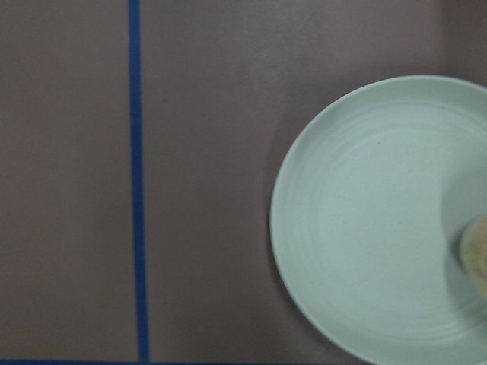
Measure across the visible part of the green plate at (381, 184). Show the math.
True size ~ 16.4 cm
Edges: (271, 220), (470, 220)
Apparent size = 470 - 271 = 199 px
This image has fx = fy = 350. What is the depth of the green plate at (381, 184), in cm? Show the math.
Distance from the camera = focal length * true size / apparent size = 350 * 16.4 / 199 = 28.8 cm
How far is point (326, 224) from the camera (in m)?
0.287
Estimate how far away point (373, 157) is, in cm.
28.6
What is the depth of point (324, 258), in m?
0.286
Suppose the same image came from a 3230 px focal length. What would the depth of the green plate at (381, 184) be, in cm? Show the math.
Distance from the camera = focal length * true size / apparent size = 3230 * 16.4 / 199 = 266.2 cm
